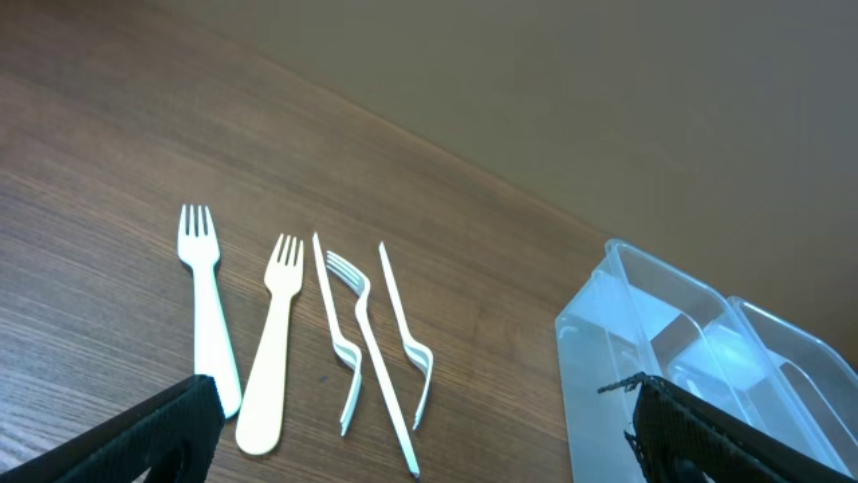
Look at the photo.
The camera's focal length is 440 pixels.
From the camera's view, is it false that the white plastic fork at [346, 349] is to the right of the gripper?

yes

From the camera's view, which side of the gripper, left or right, is opposite the side the utensil at [260, 417] is on?

right

